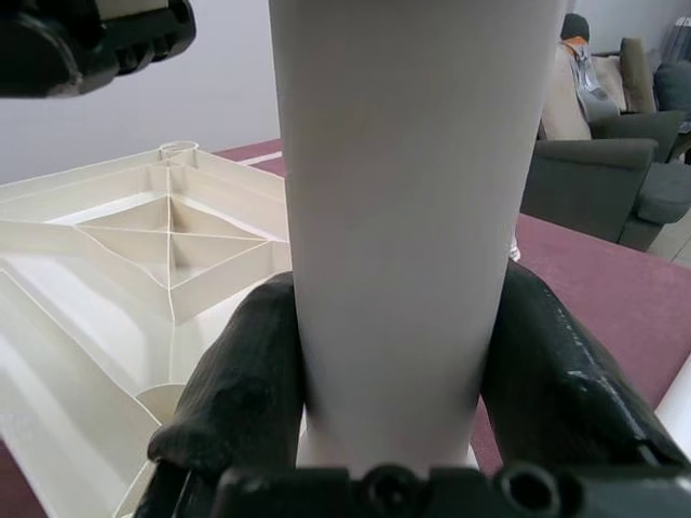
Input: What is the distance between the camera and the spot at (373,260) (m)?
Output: 0.061 m
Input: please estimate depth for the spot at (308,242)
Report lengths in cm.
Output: 6.6 cm
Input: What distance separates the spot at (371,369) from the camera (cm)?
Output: 7.0 cm
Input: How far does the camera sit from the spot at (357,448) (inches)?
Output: 3.1 in
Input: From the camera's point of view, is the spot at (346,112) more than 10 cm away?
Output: Nope
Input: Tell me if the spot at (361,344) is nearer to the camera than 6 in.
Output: Yep
